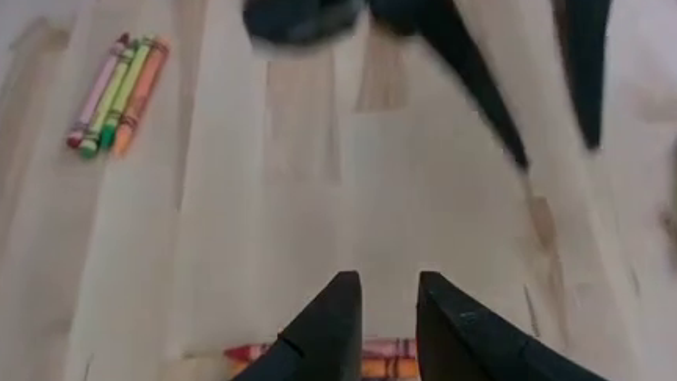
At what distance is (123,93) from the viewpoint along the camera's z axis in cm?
31.5

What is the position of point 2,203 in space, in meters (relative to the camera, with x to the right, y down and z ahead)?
(-0.185, 0.007, 0.282)

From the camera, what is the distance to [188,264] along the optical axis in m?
0.260

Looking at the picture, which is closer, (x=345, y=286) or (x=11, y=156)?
(x=345, y=286)

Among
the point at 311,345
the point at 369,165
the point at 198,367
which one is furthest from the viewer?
the point at 369,165

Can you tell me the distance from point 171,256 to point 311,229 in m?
0.073

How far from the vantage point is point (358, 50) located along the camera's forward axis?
335 mm

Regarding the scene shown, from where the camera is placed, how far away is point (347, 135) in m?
0.300

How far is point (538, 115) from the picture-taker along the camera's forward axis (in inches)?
11.93

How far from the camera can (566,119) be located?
0.301m

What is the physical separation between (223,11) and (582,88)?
260mm

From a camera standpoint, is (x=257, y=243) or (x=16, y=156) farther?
(x=16, y=156)

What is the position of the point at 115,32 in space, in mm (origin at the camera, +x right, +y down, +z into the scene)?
(-151, -107, 351)

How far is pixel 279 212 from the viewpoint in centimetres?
27.4

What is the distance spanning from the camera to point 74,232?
271mm

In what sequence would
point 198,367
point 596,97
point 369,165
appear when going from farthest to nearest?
point 369,165 > point 198,367 > point 596,97

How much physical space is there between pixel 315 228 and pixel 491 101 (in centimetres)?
11.8

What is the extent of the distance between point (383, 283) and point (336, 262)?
0.026 m

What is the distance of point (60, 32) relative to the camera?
0.353m

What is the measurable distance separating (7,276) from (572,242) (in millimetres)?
290

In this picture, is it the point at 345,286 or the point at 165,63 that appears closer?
the point at 345,286

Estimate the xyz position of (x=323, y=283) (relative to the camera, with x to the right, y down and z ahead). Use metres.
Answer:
(-0.007, 0.046, 0.252)

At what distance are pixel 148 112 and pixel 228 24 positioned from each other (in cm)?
8.6
